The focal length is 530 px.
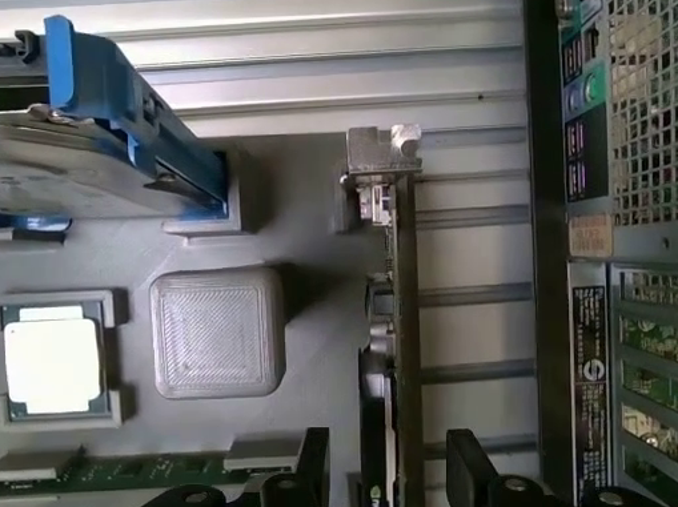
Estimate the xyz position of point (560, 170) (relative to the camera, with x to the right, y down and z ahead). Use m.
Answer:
(0.104, -0.038, 0.245)

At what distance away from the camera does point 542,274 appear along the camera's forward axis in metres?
0.246

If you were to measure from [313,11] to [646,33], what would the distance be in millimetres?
150

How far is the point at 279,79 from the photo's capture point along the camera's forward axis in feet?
0.864

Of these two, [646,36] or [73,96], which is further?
[646,36]

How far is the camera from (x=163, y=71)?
263 mm

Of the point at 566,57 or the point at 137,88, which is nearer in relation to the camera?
the point at 137,88

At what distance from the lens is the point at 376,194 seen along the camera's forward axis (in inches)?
7.10

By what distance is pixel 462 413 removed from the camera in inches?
10.26

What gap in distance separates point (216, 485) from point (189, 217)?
11.9cm

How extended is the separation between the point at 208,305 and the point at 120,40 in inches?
8.00

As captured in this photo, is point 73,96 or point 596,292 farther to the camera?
point 596,292

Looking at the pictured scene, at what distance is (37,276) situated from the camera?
0.831 ft

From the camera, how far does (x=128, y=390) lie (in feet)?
0.826

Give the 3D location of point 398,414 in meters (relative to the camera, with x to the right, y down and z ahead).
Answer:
(0.021, 0.057, 0.181)

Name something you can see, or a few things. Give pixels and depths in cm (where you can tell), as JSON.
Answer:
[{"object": "gpu", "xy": [388, 332], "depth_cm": 18.1}, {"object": "computer case", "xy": [670, 290]}, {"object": "hard drive", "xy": [44, 159], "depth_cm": 12.8}]

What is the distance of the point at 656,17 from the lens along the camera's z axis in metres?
0.175

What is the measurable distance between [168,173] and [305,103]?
0.116 m
